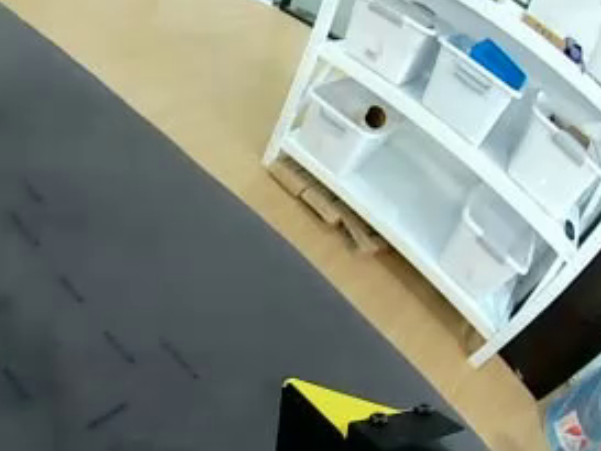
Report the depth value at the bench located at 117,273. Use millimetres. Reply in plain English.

The depth of the bench located at 117,273 is 373 millimetres.

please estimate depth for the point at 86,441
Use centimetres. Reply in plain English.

The z-distance from the camera to the point at 86,441 is 27.0 centimetres.

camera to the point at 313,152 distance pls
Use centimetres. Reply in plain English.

The point at 313,152 sits 171.6 centimetres from the camera.

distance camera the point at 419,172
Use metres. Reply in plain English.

The z-distance from the camera to the point at 419,172 is 1.901 metres.

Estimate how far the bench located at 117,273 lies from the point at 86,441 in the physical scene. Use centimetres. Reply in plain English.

The real-world distance between the point at 86,441 and the bench located at 117,273 is approximately 15.1 centimetres.

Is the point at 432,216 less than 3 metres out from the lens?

yes

